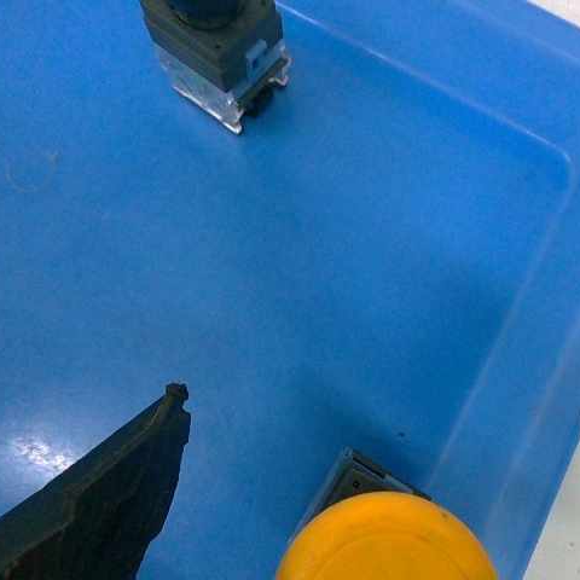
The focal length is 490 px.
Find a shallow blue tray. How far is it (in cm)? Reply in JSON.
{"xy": [576, 301], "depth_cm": 14.6}
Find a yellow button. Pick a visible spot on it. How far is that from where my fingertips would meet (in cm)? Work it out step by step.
Where the fingertips would meet: pixel (385, 415), depth ≈ 10.1 cm
Yellow button: pixel (383, 537), depth ≈ 7.6 cm
Ahead = object depth − fingertip depth = 7.6 − 10.1 = -2.5 cm
Right of the fingertips ≈ -0.3 cm
Down from the fingertips ≈ 1.3 cm
Straight-line distance = √(ahead² + right² + down²) = √((-2.5)² + (-0.3)² + 1.3²) = 2.8 cm
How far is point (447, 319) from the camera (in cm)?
16.8
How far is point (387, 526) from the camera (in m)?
0.076
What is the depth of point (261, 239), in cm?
17.2
